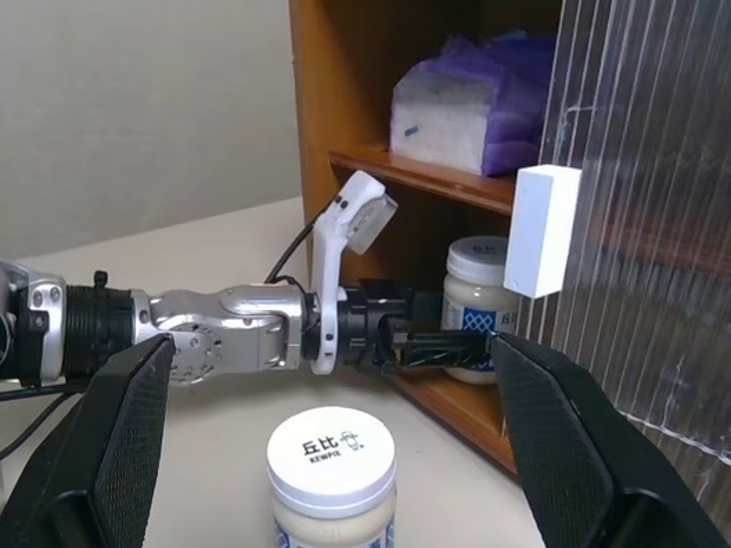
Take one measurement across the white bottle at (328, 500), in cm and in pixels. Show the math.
True size: about 5.1 cm
Edges: (273, 500), (395, 500)
Apparent size = 395 - 273 = 122 px
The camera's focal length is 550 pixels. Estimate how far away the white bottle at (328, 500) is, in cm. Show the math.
Distance = focal length * true size / apparent size = 550 * 5.1 / 122 = 23.0 cm
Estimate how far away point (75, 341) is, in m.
0.30
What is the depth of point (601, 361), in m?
0.25
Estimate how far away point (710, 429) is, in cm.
21.7
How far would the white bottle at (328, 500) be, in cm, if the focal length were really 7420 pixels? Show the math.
Distance = focal length * true size / apparent size = 7420 * 5.1 / 122 = 310.2 cm
